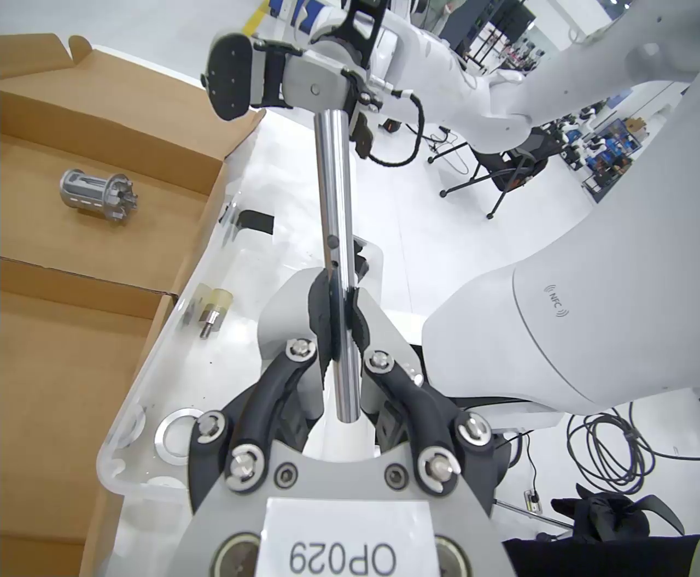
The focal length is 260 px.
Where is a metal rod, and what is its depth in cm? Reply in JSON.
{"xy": [329, 123], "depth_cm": 10.8}
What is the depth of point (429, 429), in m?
0.066
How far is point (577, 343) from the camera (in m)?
0.255
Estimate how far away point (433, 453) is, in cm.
6.0
